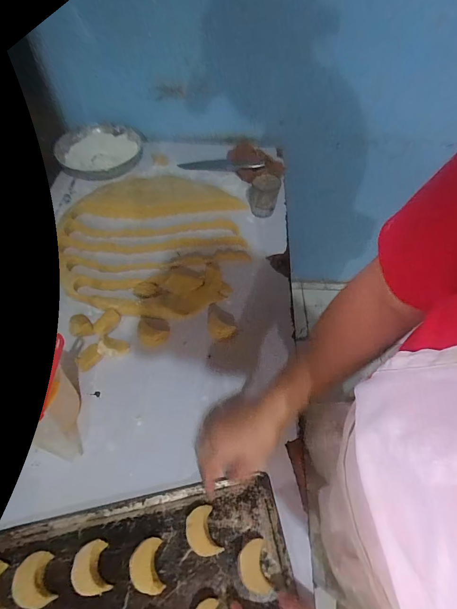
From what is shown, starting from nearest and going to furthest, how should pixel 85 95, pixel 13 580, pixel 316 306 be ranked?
pixel 13 580
pixel 85 95
pixel 316 306

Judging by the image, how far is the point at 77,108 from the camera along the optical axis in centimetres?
107.3

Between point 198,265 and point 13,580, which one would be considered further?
point 198,265

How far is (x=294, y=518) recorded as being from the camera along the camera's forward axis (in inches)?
18.92

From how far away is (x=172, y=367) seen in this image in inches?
24.93

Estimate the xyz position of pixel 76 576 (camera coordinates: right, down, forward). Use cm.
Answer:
(-19.9, 35.5, 42.8)

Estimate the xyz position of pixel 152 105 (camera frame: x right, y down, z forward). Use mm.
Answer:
(-248, -647, 1063)

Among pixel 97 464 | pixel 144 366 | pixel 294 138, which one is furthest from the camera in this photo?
pixel 294 138

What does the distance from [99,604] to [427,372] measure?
0.514m

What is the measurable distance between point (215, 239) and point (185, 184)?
0.210 meters

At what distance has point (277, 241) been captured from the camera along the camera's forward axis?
2.846ft

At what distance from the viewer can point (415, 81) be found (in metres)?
1.093

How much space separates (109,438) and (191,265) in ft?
1.339

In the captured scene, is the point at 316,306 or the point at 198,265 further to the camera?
the point at 316,306

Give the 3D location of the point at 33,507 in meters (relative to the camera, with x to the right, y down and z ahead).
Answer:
(-0.294, 0.307, 0.494)

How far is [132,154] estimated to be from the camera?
1.008 m

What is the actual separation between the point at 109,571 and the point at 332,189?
1446 mm

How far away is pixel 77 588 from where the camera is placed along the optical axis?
42.0 cm

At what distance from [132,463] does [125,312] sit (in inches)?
11.37

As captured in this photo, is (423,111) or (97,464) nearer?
(97,464)

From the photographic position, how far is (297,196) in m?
1.445

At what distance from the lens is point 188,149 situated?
1108 mm

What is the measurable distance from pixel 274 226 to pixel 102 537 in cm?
76.1
